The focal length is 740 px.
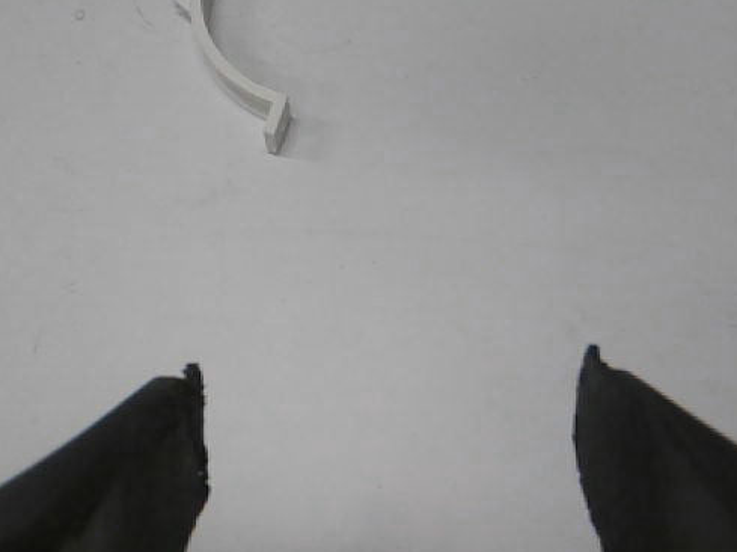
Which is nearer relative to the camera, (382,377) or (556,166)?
(382,377)

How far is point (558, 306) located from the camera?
1.068 feet

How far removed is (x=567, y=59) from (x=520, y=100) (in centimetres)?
3.5

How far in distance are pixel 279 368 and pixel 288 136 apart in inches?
4.37

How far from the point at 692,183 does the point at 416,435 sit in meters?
0.176

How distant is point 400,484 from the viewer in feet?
0.985

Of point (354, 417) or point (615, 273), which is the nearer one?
point (354, 417)

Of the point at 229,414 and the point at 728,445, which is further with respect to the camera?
the point at 229,414

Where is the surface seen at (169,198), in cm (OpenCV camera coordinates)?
(-9.0, -3.5, 33.8)

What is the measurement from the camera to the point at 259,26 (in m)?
0.369

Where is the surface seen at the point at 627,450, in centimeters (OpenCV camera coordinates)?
(3.5, 2.3, 10.0)

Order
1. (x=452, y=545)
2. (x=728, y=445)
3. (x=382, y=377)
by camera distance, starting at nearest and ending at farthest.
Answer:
(x=728, y=445) → (x=452, y=545) → (x=382, y=377)

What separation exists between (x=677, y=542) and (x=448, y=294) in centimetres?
24.1

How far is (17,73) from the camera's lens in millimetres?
356

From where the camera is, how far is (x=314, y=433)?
30.6 cm

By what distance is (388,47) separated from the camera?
0.367 m

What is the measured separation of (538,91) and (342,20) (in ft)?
0.344

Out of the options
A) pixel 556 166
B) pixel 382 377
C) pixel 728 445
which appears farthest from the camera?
pixel 556 166

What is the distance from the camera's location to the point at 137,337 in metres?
0.317

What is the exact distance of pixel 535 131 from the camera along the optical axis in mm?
354

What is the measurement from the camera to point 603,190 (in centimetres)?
34.4

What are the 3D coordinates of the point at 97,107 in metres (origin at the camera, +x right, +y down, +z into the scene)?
(-0.128, -0.079, 0.351)

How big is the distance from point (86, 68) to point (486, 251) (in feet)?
0.689
